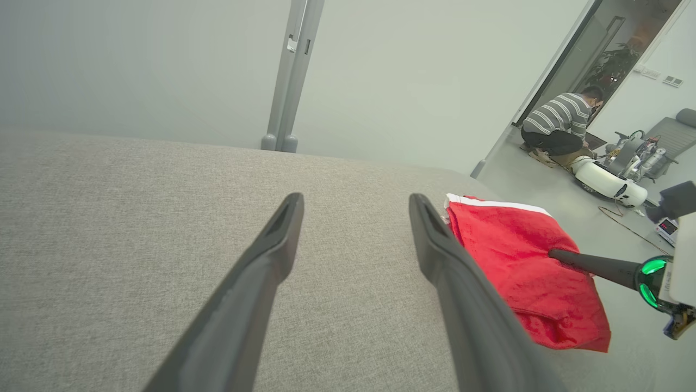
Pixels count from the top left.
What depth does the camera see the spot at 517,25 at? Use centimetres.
It's about 82.6 centimetres away.
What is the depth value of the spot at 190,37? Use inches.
Depth: 20.3 inches.
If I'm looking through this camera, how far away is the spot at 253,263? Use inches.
Depth: 3.0 inches.
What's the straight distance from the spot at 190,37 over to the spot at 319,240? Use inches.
Looks like 20.2 inches.
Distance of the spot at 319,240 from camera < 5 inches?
no
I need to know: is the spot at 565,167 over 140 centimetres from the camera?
yes
